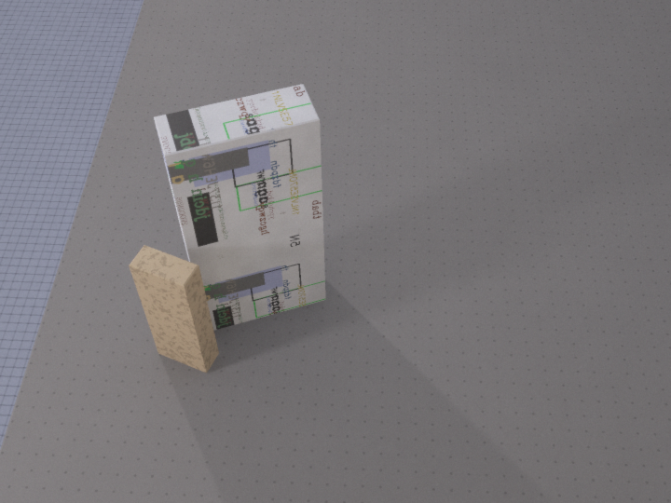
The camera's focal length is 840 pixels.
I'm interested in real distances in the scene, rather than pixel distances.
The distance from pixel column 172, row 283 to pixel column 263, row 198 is 76mm.
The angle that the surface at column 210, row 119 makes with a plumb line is 90°.
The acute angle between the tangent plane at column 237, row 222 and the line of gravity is 0°.
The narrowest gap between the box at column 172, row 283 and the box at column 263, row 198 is 12mm.
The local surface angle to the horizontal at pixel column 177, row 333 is 90°.
